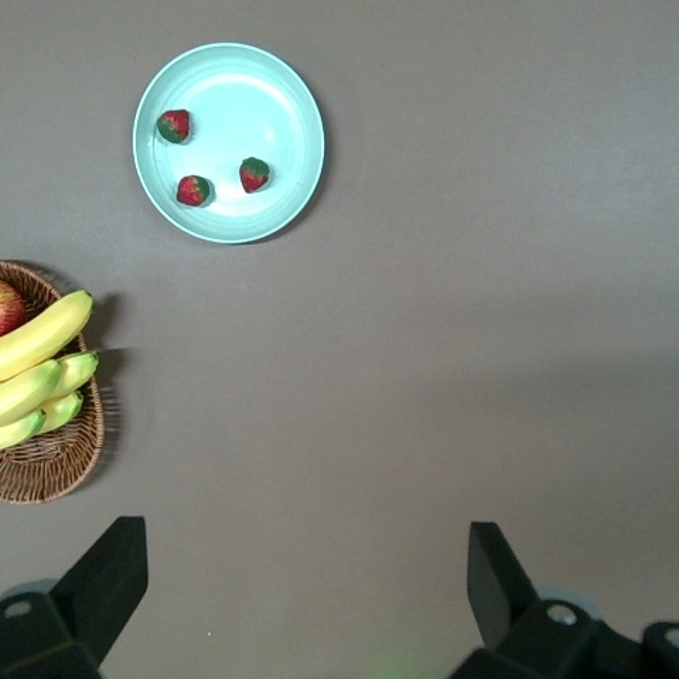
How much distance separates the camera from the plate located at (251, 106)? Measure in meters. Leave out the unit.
0.572
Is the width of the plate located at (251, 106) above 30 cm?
nope
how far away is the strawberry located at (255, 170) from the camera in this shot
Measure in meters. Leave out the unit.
0.559
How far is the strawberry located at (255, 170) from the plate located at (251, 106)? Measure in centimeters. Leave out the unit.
7.3
